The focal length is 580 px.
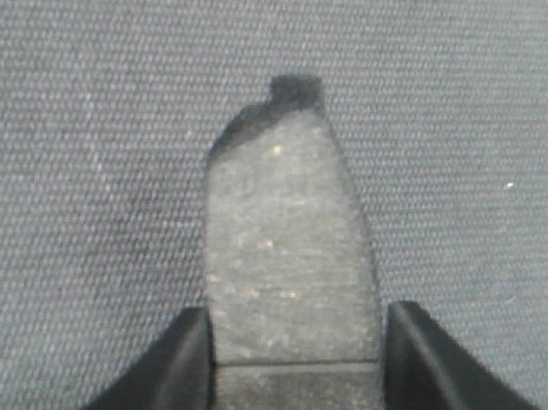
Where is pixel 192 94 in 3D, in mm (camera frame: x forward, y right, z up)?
(156, -22, 29)

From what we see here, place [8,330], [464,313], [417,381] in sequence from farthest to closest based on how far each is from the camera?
[464,313] > [8,330] > [417,381]

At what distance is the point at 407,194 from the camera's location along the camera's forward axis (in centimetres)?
16.4

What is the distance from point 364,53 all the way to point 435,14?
2.6 centimetres

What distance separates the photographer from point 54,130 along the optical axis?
0.488 ft

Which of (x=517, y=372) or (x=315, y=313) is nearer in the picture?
(x=315, y=313)

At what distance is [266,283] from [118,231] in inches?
2.10

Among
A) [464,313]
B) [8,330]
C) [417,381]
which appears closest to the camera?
[417,381]

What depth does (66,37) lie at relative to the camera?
15.2 centimetres

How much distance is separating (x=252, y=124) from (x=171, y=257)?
49 mm

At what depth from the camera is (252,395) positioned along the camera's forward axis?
0.108m

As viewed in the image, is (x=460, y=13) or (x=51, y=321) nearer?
(x=51, y=321)

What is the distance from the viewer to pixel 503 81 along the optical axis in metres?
0.173

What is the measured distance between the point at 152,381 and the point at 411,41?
0.409 ft

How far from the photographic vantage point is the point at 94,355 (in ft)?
0.475

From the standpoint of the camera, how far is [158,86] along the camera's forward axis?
15.5cm

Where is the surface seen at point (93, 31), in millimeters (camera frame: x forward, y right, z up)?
(153, -47, 45)

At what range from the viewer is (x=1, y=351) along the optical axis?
141mm

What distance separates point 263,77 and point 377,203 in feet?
0.155

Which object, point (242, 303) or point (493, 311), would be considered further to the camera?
point (493, 311)

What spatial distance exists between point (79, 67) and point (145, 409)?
3.94 inches

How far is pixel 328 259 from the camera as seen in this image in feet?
0.369

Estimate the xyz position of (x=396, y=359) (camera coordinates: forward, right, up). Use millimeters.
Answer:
(108, 23, -29)
